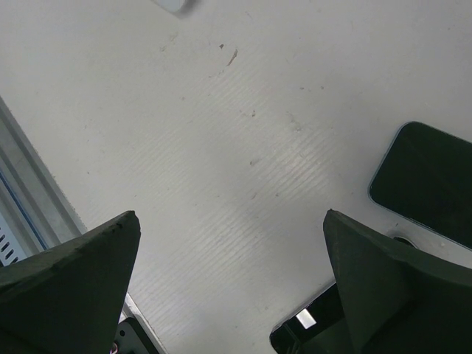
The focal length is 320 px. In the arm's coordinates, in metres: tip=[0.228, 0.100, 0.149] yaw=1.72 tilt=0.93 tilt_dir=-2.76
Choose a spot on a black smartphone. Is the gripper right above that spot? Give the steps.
Black smartphone: pixel (467, 192)
Spot straight below the gripper: (280, 201)
Gap right in the picture ≈ 0.142 m
Gap up in the picture ≈ 0.010 m
Picture right, in the arm's axes = (cos(yaw), sin(yaw)) = (cos(1.72), sin(1.72)) = (-0.149, 0.989)
Picture up, in the arm's axes = (-sin(yaw), cos(yaw)) = (-0.989, -0.149)
Move = gap right · picture right + gap up · picture up = 0.142 · (-0.149, 0.989) + 0.010 · (-0.989, -0.149) = (-0.031, 0.139) m
Goal = tip + move = (0.228, 0.100) + (-0.031, 0.139) = (0.197, 0.239) m
Length of the move = √((-0.031)² + 0.139²) = 0.142 m
Lined up (within 0.02 m)? 0.142 ≥ 0.02, so no
